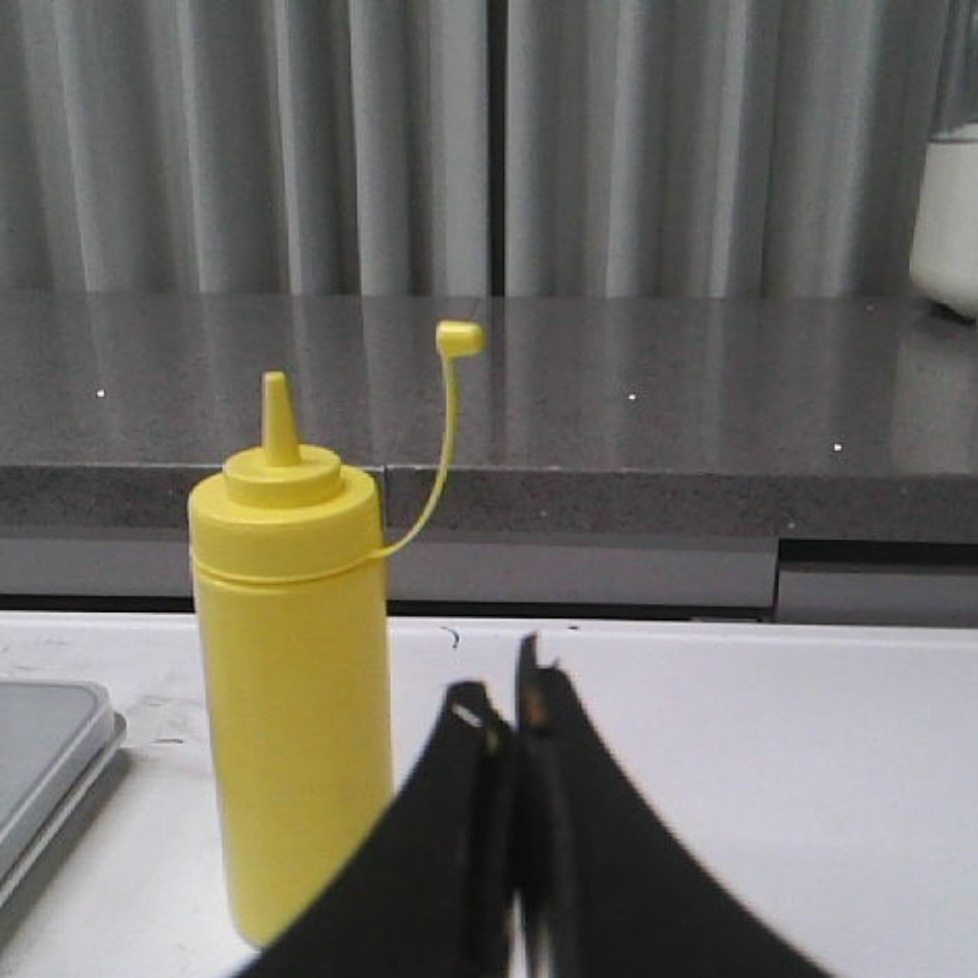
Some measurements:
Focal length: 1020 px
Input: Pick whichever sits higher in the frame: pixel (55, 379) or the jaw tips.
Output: pixel (55, 379)
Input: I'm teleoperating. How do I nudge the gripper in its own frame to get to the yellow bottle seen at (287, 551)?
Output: 2.7 inches to the left, 2.4 inches down, 7.4 inches forward
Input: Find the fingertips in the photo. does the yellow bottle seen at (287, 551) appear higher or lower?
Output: higher
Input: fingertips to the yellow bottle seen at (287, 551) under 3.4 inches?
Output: nope
